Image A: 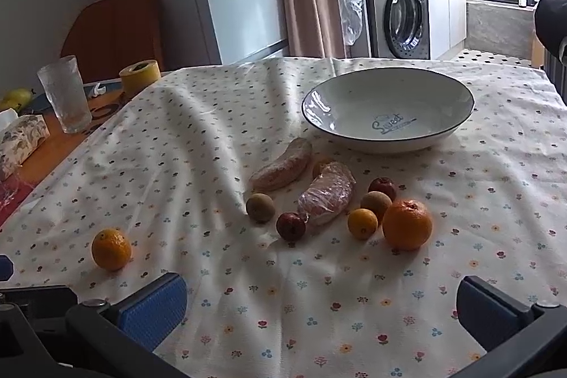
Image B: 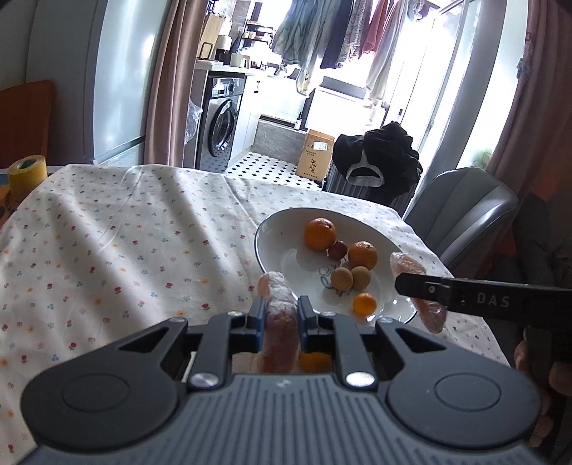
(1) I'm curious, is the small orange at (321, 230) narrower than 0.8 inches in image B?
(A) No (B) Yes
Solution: A
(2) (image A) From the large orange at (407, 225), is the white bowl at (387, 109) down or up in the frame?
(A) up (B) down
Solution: A
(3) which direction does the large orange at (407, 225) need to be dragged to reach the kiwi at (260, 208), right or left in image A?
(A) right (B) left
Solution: B
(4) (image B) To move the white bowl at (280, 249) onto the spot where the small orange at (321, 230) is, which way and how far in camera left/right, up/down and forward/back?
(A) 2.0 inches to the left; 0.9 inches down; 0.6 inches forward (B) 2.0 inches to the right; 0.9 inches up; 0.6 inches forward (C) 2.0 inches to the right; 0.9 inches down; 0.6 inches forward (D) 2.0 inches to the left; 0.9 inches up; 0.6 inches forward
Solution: B
